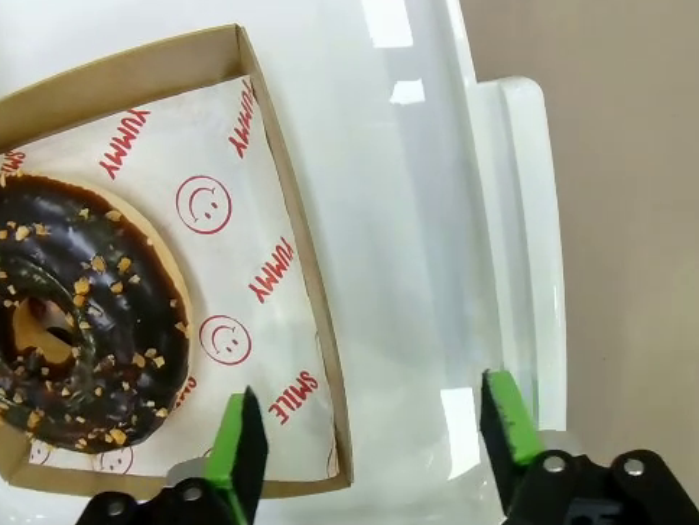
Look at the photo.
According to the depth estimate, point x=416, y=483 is 180 mm from the camera.
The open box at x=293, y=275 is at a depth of 155 mm.
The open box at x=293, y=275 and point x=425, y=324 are 43 mm apart.
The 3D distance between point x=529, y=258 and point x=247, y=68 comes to 90 mm.
